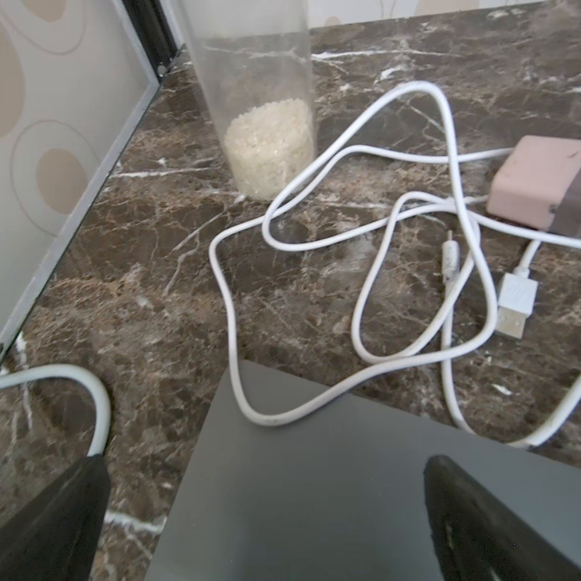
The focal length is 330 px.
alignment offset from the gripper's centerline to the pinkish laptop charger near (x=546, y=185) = Right 5.5 inches, then up 2.3 inches
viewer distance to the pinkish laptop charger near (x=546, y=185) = 6.3 inches
